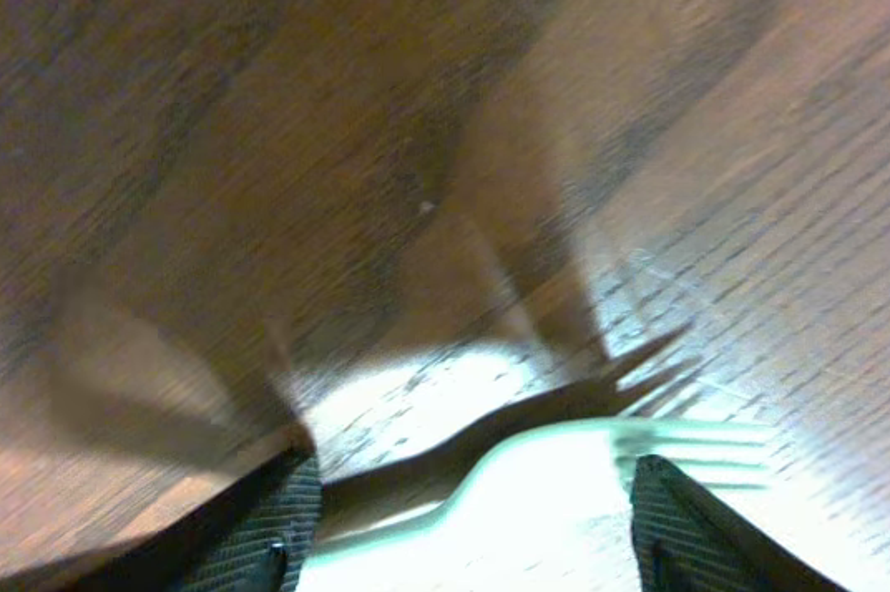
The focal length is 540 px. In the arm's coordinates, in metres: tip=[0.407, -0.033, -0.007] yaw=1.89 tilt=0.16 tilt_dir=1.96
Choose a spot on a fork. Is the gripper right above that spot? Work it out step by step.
Fork: at (560, 483)
Going straight down, the gripper lands at: (465, 466)
Gap right in the image ~ 0.019 m
Gap up in the image ~ -0.007 m
Image right, in the arm's axes = (cos(yaw), sin(yaw)) = (cos(1.89), sin(1.89)) = (-0.314, 0.949)
Image up, in the arm's axes = (-sin(yaw), cos(yaw)) = (-0.949, -0.314)
Move = gap right * image right + gap up * image up = 0.019 * (-0.314, 0.949) + (-0.007) * (-0.949, -0.314) = (0.001, 0.020) m
Target = tip + move = (0.407, -0.033) + (0.001, 0.020) = (0.408, -0.013) m
Length of the move = sqrt(0.001**2 + 0.020**2) = 0.02002 m
Lined up (within 0.02 m)? 0.02002 >= 0.02, so no
